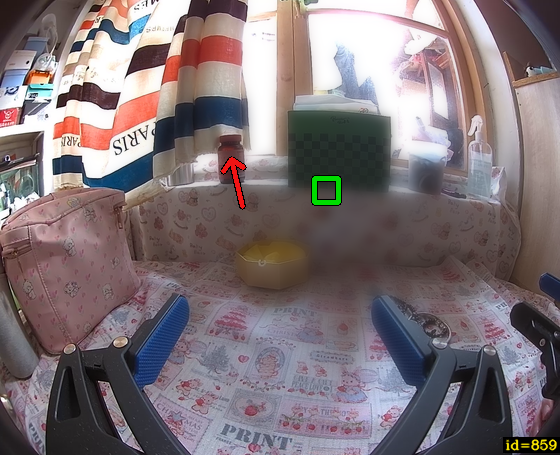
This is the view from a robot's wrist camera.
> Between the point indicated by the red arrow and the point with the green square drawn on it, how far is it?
about 19.7 centimeters
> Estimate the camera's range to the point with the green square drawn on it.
about 36.7 centimeters
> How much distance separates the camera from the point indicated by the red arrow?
about 40.6 centimeters
